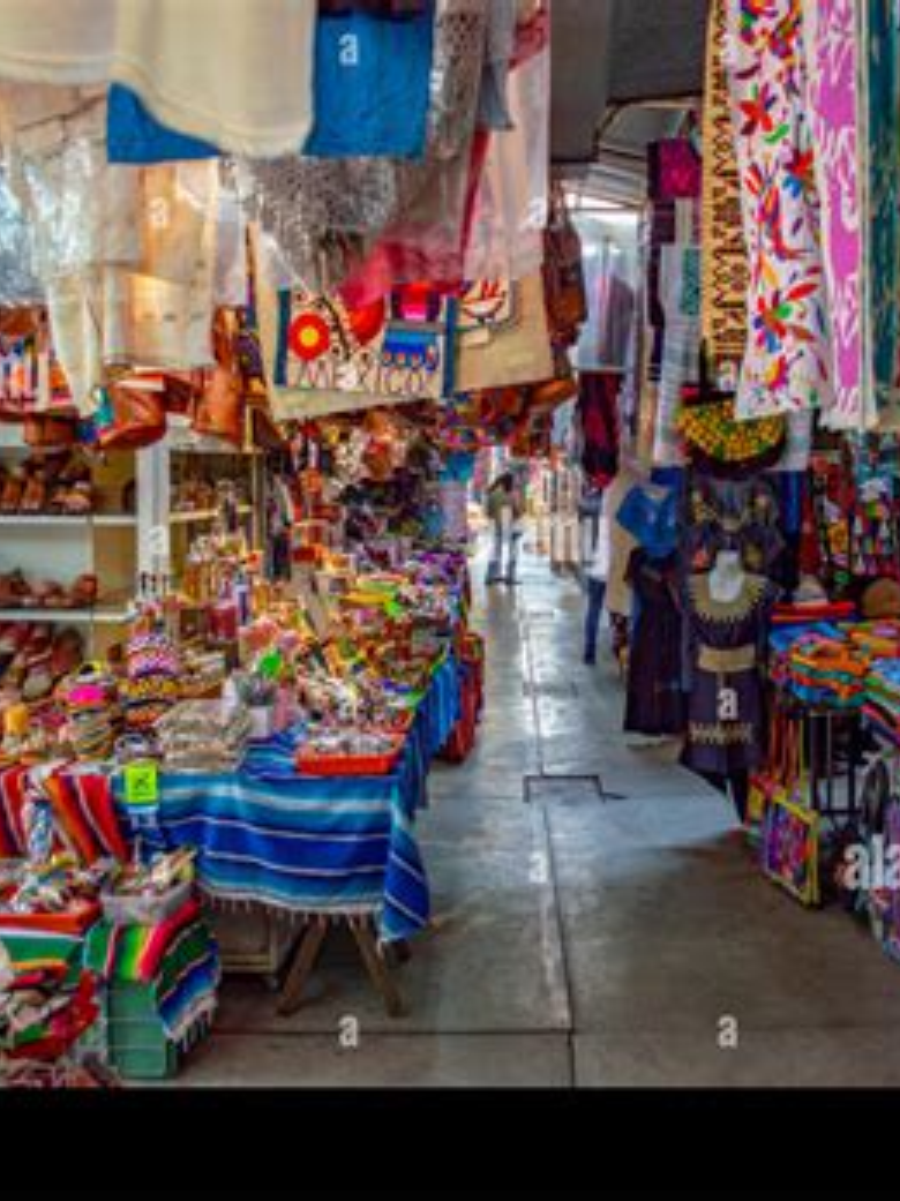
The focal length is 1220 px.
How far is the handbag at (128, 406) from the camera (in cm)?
479.7
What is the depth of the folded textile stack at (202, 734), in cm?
446.1
